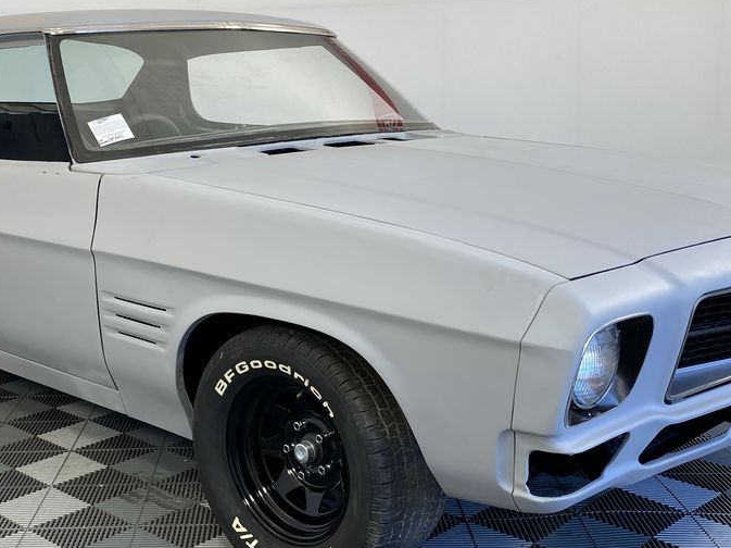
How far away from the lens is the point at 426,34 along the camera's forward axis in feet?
24.3

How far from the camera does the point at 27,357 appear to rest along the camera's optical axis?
9.62ft

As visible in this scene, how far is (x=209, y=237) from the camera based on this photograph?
231cm

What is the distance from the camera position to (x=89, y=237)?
8.36 ft

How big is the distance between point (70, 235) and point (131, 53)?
0.68 metres

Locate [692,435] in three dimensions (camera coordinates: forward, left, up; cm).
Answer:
(225, -71, -35)

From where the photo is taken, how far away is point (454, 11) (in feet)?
24.1

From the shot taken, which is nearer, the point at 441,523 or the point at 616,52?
the point at 441,523

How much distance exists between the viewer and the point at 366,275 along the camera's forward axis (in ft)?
6.71

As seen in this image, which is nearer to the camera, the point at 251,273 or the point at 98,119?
the point at 251,273

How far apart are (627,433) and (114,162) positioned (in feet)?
4.92

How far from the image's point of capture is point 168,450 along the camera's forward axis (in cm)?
318

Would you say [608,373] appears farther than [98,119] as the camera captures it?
No

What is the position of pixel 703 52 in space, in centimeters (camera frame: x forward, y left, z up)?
(661, -216, 142)

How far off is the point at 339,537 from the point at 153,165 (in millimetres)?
1105

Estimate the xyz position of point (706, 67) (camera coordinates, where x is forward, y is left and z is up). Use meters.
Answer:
(6.62, -2.18, 1.33)

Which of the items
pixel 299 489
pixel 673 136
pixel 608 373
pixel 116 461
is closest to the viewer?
pixel 608 373

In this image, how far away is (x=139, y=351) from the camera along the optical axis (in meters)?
2.52

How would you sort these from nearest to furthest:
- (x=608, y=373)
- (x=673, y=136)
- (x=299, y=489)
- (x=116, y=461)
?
(x=608, y=373)
(x=299, y=489)
(x=116, y=461)
(x=673, y=136)

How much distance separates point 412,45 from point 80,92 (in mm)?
4912

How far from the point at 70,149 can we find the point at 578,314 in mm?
1567

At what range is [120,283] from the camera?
250 cm

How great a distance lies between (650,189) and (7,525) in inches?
75.5
